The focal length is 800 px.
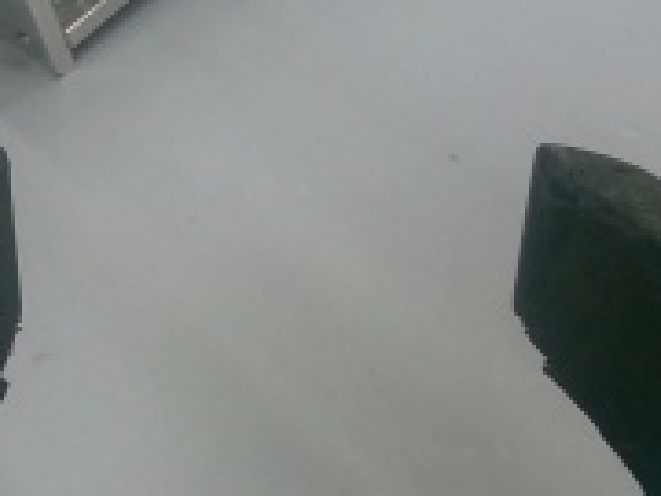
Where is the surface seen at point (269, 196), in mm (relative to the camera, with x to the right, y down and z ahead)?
(-16, -13, 204)

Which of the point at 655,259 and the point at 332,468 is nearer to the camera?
the point at 655,259

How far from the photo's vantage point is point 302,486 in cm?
16.6

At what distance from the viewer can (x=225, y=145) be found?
0.697 ft

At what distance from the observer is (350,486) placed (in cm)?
16.6

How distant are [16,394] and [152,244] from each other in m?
0.049

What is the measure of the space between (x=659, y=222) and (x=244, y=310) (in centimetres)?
11.5

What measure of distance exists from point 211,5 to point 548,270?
173 millimetres

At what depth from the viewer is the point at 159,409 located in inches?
6.86

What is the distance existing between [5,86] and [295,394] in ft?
0.424

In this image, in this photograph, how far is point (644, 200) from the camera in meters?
0.091

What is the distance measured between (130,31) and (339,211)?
92mm

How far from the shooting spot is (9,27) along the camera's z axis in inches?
8.84

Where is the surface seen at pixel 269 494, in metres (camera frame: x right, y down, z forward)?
(-0.013, 0.050, 0.165)

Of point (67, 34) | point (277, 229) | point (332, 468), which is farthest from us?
point (67, 34)

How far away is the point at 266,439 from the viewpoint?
0.560 feet

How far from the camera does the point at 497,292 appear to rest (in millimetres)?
189

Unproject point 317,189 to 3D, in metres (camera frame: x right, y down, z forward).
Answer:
(-0.004, -0.015, 0.204)

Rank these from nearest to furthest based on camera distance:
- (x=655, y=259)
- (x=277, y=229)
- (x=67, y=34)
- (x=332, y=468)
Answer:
(x=655, y=259)
(x=332, y=468)
(x=277, y=229)
(x=67, y=34)

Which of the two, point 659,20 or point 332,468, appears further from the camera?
point 659,20

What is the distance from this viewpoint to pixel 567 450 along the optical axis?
0.558ft
